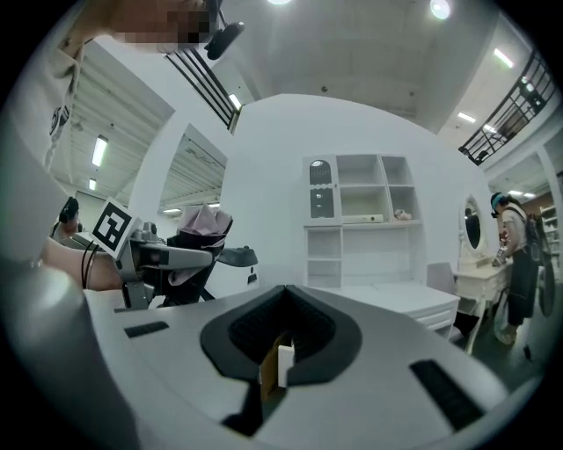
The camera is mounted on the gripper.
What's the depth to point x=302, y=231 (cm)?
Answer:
Roughly 130.1 cm.
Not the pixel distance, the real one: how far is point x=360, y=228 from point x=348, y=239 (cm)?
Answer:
I'd say 15.2 cm.
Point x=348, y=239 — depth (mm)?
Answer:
Roughly 1165 mm from the viewpoint.
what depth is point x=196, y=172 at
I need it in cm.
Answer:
Somewhere near 242.7 cm.
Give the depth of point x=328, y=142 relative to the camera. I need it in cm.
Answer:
Approximately 140.8 cm.
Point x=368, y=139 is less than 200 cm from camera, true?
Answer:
Yes
